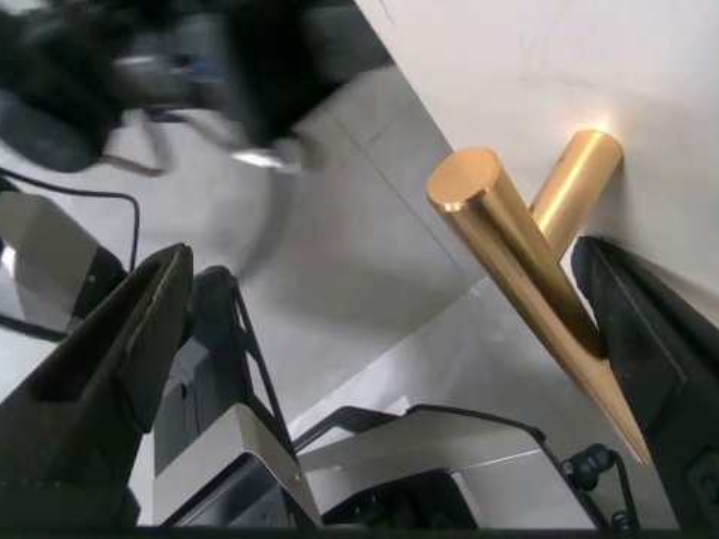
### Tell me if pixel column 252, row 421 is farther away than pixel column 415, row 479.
no

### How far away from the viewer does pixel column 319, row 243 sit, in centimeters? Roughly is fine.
about 75 cm

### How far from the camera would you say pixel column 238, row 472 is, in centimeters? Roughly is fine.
about 41 cm

